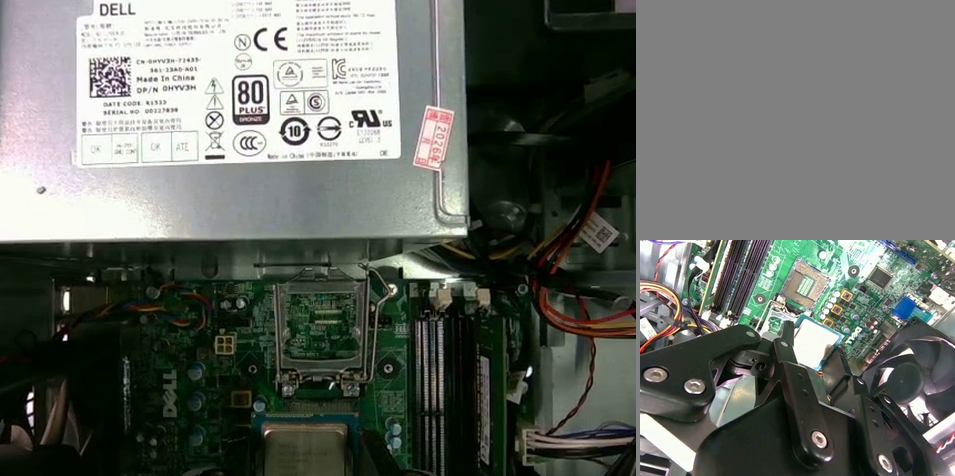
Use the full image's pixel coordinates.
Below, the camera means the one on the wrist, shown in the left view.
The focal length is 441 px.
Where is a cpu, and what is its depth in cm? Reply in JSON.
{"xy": [306, 470], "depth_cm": 15.1}
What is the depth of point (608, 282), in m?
0.20
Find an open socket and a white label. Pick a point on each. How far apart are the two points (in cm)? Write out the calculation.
Open socket: pixel (320, 327), depth ≈ 24.4 cm
White label: pixel (225, 94), depth ≈ 10.5 cm
Difference in the image plane ≈ 8.1 cm
Depth difference = 24.4 − 10.5 = 13.9 cm
Total distance = √(difference in the image plane² + depth difference²) = √(8.1² + 13.9²) = 16.1 cm
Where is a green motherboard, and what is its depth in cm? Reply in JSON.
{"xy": [186, 379], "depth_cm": 24.4}
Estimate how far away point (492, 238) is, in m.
0.24
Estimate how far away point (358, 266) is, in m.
0.24
